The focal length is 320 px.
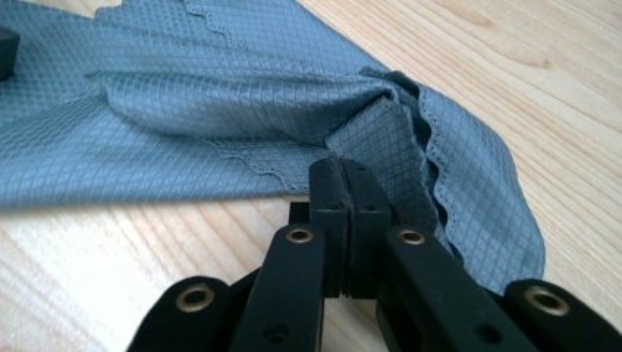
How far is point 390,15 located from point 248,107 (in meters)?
0.099

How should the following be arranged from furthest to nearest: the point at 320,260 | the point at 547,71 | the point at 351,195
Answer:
the point at 547,71
the point at 351,195
the point at 320,260

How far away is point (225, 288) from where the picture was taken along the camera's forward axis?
61 mm

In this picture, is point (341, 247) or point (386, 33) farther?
point (386, 33)

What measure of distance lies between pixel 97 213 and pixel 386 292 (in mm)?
89

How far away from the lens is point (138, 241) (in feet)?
0.335

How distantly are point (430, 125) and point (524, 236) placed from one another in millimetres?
41

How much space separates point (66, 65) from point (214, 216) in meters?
0.070

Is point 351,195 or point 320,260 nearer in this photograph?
point 320,260

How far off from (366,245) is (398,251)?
1.2cm

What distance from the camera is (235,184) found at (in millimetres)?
94

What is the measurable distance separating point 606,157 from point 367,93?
0.115 meters

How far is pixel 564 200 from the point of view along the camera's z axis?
0.122 meters

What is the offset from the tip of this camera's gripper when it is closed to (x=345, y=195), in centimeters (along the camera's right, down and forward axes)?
(0.0, -0.1, -2.8)

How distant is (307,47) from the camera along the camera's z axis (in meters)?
0.126

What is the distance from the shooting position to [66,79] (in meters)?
0.103

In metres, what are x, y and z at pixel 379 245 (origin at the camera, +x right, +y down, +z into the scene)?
(0.017, 0.017, 0.077)

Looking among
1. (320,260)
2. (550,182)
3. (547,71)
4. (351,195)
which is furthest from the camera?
(547,71)

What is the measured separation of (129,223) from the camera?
104 millimetres

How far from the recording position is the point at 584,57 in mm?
152

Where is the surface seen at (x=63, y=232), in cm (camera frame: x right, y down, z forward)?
(-7.9, 1.8, 10.1)

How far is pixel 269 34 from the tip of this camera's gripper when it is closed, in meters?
0.070

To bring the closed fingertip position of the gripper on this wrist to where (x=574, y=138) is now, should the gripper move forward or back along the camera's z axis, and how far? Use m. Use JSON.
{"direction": "forward", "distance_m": 0.021}

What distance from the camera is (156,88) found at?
93 mm

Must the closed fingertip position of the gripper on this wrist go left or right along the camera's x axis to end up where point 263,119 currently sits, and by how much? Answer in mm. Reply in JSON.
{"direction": "left", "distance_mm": 23}

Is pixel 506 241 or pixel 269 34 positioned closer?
pixel 506 241

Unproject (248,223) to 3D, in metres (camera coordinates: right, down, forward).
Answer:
(-0.021, 0.016, 0.107)
